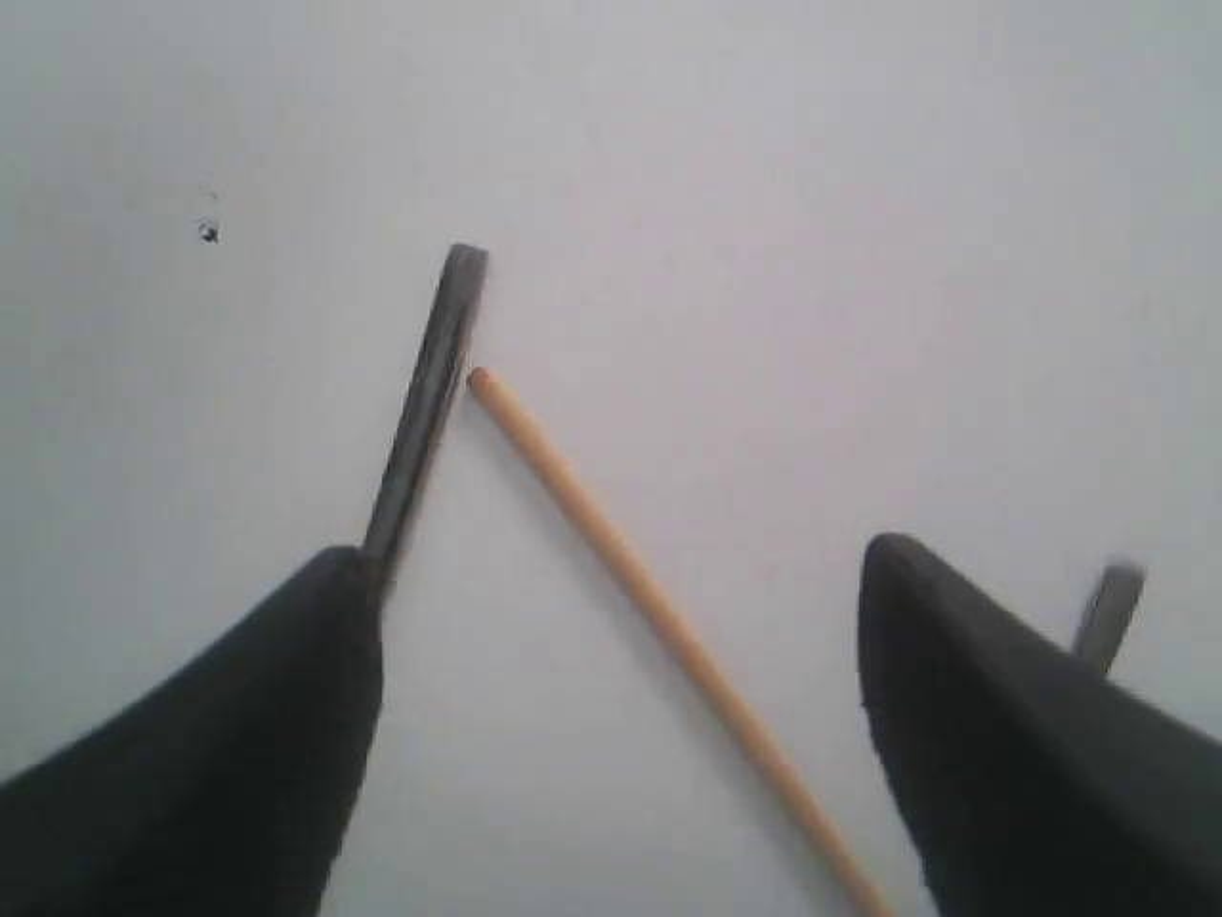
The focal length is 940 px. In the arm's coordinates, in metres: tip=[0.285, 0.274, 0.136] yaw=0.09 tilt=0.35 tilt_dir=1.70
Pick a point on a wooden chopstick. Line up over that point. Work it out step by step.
Wooden chopstick: pixel (650, 595)
Where the gripper would land: (603, 532)
Gap right in the image ≈ 0.013 m
Gap up in the image ≈ -0.016 m
Image right, in the arm's axes = (cos(yaw), sin(yaw)) = (cos(0.09), sin(0.09)) = (0.996, 0.090)
Image up, in the arm's axes = (-sin(yaw), cos(yaw)) = (-0.090, 0.996)
Move = gap right * image right + gap up * image up = 0.013 * (0.996, 0.090) + (-0.016) * (-0.090, 0.996) = (0.014, -0.015) m
New position = tip + move = (0.285, 0.274) + (0.014, -0.015) = (0.299, 0.259) m
Distance to move = sqrt(0.014^2 + (-0.015)^2) = 0.021 m
Lined up to begin with (within 0.02 m)? 0.021 >= 0.02, so no
